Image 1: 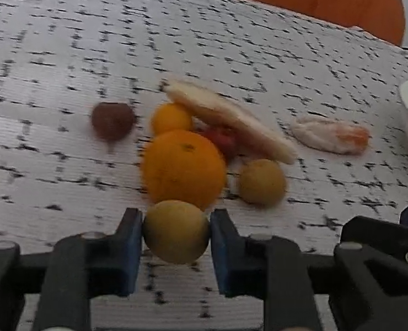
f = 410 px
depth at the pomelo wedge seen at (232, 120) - 24.1 centimetres
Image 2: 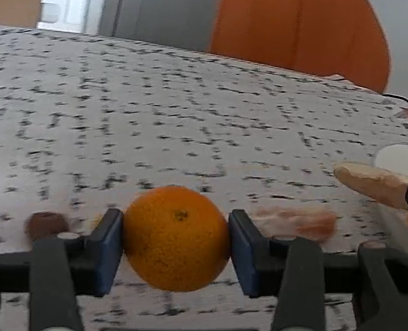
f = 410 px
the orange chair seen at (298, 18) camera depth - 84.6 centimetres
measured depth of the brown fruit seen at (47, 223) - 20.8 centimetres
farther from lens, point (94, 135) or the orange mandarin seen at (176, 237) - point (94, 135)
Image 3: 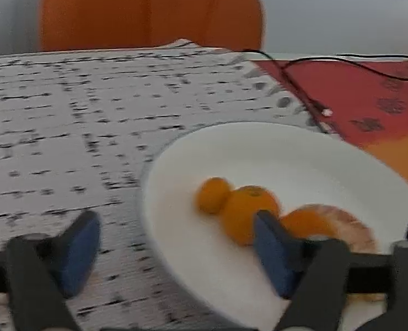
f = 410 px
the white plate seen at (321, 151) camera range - 32.6 centimetres
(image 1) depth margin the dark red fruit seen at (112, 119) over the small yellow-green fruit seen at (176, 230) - 8.8 centimetres
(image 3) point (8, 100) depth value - 35.9 centimetres
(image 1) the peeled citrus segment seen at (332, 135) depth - 28.7 centimetres
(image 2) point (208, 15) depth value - 171.2 centimetres
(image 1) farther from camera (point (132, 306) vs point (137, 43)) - point (137, 43)
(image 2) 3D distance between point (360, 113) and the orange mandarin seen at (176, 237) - 46.3 centimetres
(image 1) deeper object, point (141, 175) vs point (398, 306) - point (141, 175)
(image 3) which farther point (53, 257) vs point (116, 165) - point (116, 165)
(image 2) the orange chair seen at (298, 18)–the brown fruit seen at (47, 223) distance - 78.6 centimetres
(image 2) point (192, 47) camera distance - 178.7 centimetres
